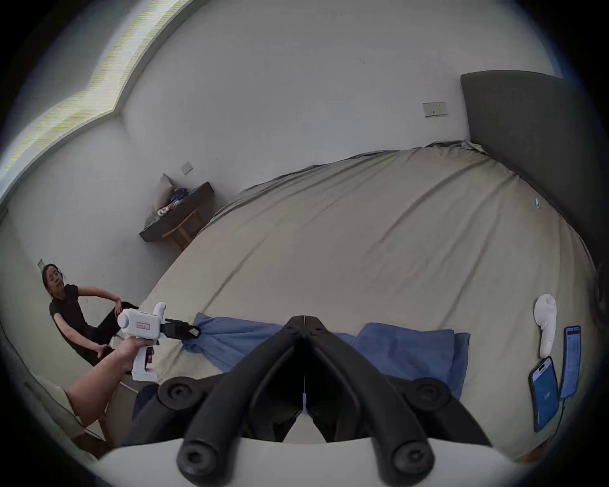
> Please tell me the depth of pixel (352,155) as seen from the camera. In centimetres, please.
114.5 cm.
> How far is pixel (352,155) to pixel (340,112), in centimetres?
31.6 cm.
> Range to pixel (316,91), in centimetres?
88.9 cm.
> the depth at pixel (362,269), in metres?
0.427 m.
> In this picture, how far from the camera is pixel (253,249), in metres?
0.684 m.
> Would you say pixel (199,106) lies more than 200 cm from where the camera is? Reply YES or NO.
NO.
